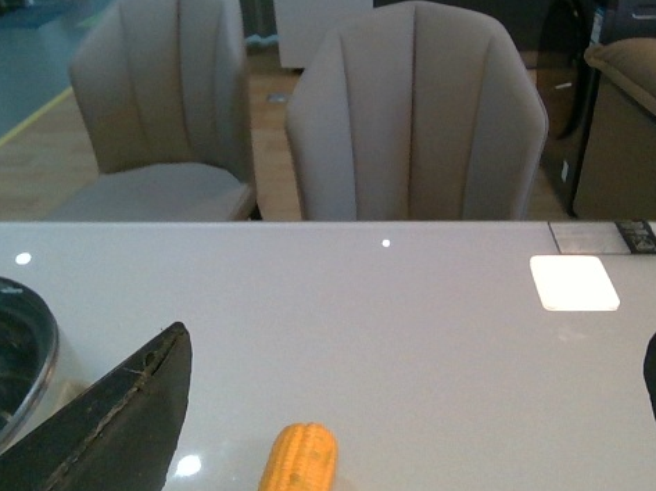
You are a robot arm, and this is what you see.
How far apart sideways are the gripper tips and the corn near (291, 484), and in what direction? I'd say 6.4 centimeters to the left.
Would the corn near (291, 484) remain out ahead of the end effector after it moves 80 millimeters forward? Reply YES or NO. YES.
